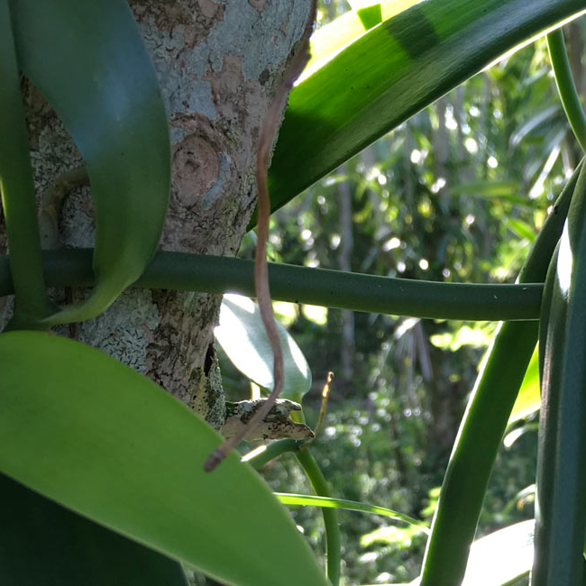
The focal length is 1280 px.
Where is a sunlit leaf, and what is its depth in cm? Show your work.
Position in the image: (258, 348)
Edge pixels: (219, 305), (305, 391)
Size in the image = √((305 - 219)² + (391 - 305)²) = 122 px
Real size ≈ 4.4 cm
Depth = focal length × real size / size in the image = 1280 × 4.4 / 122 = 46.2 cm
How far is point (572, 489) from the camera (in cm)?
27.0
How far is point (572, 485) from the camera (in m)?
0.27
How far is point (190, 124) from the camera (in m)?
0.31
